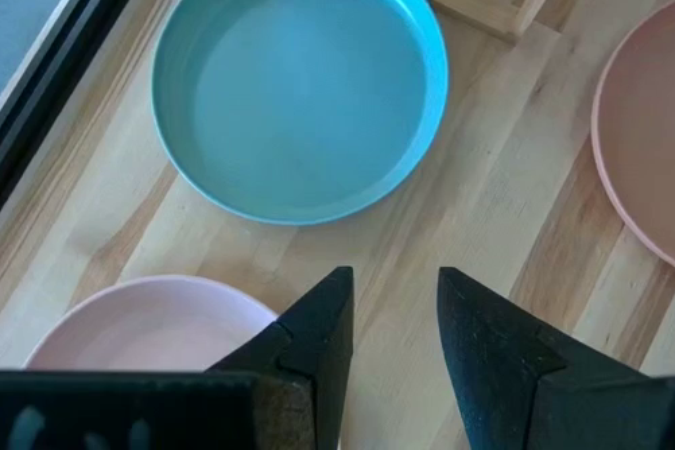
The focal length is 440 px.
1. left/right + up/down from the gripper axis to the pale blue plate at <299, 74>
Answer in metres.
In gripper coordinates, pointing the fingers straight at the pale blue plate at <299, 74> calls for a shift of 0.052 m left and 0.042 m up.
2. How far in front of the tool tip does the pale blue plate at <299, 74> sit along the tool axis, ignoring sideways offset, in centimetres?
The pale blue plate at <299, 74> is 20.8 cm ahead.
